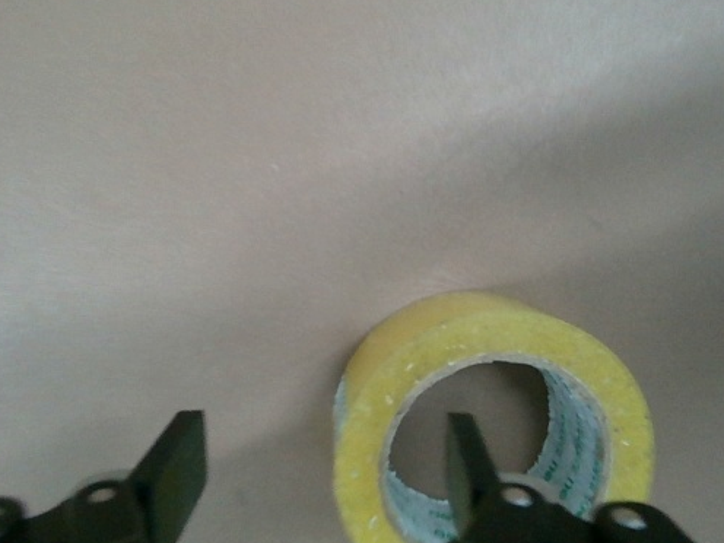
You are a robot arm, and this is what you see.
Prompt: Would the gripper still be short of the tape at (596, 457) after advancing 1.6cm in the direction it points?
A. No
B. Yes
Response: B

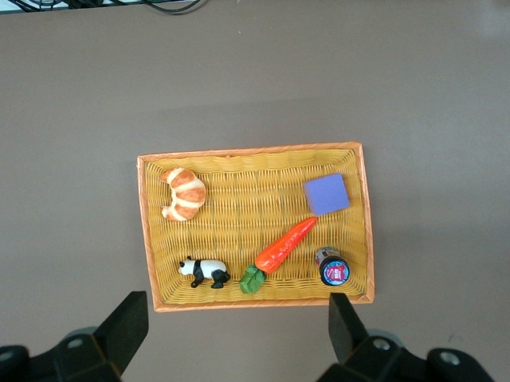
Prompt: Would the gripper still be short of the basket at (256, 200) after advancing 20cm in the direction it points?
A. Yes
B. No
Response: A

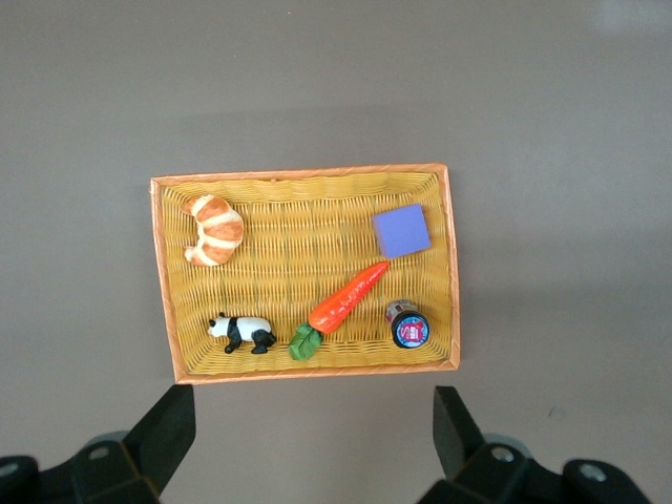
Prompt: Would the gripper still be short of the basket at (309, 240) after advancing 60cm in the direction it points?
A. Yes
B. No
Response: B

